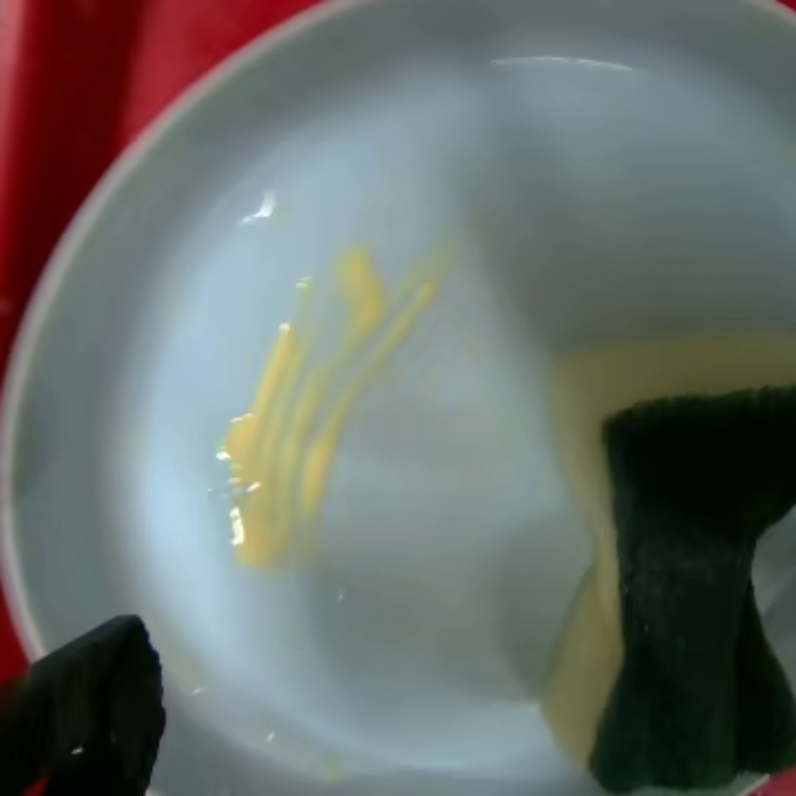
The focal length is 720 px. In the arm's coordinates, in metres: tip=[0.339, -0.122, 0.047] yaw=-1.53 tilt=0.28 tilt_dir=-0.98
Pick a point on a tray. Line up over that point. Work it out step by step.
Tray: at (100, 58)
Spot straight below the gripper: (421, 481)
Offset right in the picture ≈ -0.049 m
Offset up in the picture ≈ 0.077 m
Picture right, in the arm's axes = (cos(yaw), sin(yaw)) = (cos(-1.53), sin(-1.53)) = (0.041, -0.999)
Picture up, in the arm's axes = (-sin(yaw), cos(yaw)) = (0.999, 0.041)
Move = offset right × picture right + offset up × picture up = -0.049 × (0.041, -0.999) + 0.077 × (0.999, 0.041) = (0.075, 0.052) m
Goal = tip + move = (0.339, -0.122) + (0.075, 0.052) = (0.414, -0.070) m
Distance to move = √(0.075² + 0.052²) = 0.091 m
Lined up before moving (within 0.02 m)? 0.091 ≥ 0.02, so no
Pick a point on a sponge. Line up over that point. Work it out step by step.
Sponge: at (719, 456)
Spot straight below the gripper: (421, 481)
Offset right in the picture ≈ 0.045 m
Offset up in the picture ≈ 0.016 m
Picture right, in the arm's axes = (cos(yaw), sin(yaw)) = (cos(-1.53), sin(-1.53)) = (0.041, -0.999)
Picture up, in the arm's axes = (-sin(yaw), cos(yaw)) = (0.999, 0.041)
Move = offset right × picture right + offset up × picture up = 0.045 × (0.041, -0.999) + 0.016 × (0.999, 0.041) = (0.018, -0.044) m
Goal = tip + move = (0.339, -0.122) + (0.018, -0.044) = (0.357, -0.166) m
Distance to move = √(0.018² + (-0.044)²) = 0.048 m
Lined up before moving (within 0.02 m)? 0.048 ≥ 0.02, so no
